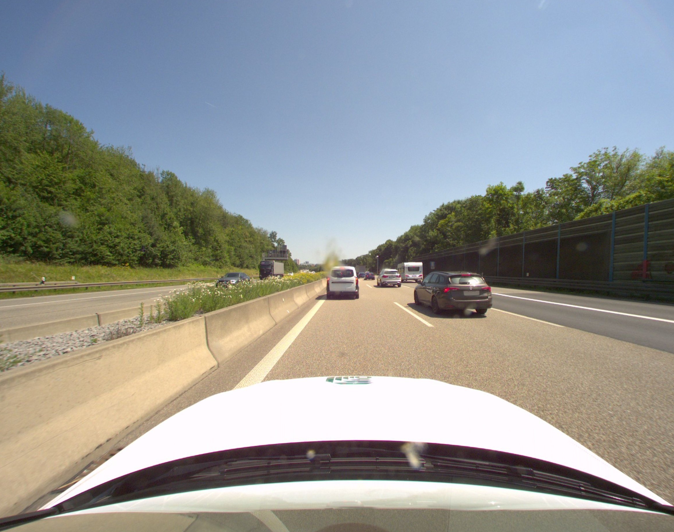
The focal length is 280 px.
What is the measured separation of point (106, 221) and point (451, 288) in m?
41.7

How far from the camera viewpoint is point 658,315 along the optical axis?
8826 mm

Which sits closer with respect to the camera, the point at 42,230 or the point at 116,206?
the point at 42,230

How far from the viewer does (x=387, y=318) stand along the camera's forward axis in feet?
29.2

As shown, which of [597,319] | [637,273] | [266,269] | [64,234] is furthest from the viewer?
[266,269]

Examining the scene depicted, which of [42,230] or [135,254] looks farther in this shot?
[135,254]

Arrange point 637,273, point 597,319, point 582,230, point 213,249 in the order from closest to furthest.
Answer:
1. point 597,319
2. point 637,273
3. point 582,230
4. point 213,249

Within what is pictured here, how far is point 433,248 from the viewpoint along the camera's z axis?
56994 mm

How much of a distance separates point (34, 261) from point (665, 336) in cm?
4169

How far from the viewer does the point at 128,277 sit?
32835mm

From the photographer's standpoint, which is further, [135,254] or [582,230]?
[135,254]

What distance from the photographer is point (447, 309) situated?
8673mm

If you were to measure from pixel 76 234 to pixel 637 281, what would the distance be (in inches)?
1834

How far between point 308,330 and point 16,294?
23.7m

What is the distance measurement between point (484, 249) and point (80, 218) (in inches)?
1788

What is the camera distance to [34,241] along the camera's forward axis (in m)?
26.8

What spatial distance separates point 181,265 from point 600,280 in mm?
57263

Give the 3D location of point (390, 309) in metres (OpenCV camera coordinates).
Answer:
(2.12, 1.69, 10.94)

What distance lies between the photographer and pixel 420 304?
11.8 metres

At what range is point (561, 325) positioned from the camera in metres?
7.29

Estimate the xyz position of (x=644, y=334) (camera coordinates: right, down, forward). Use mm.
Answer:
(7030, 1550, 6172)

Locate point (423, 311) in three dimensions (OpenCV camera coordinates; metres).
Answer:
(3.19, 1.66, 10.15)

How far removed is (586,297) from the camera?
14478 mm
